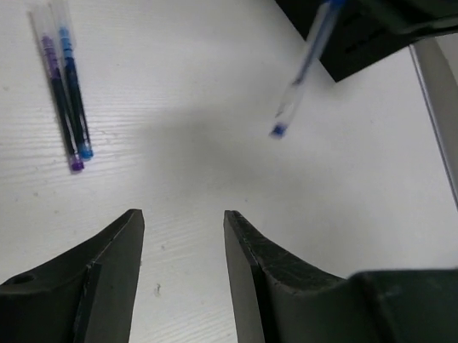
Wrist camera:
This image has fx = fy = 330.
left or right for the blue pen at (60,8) left
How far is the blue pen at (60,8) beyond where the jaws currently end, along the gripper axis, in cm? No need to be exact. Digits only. 22
